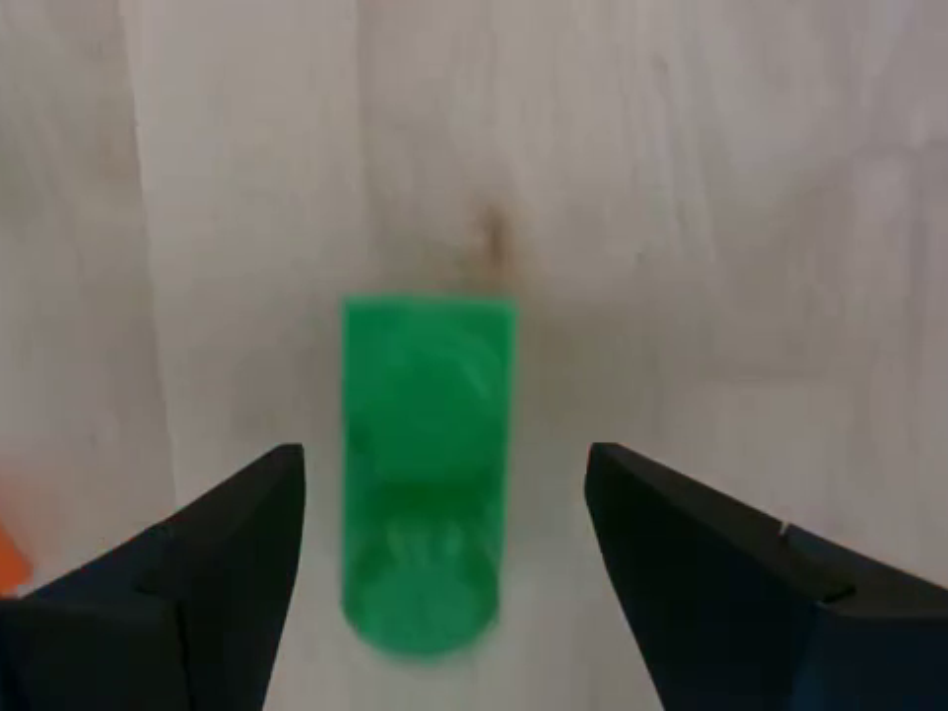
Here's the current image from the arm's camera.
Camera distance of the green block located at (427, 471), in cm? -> From where the picture was taken, the green block located at (427, 471) is about 10.3 cm away.
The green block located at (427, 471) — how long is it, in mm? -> Tip to tip, the green block located at (427, 471) measures about 60 mm.
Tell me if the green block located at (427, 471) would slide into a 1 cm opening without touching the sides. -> No
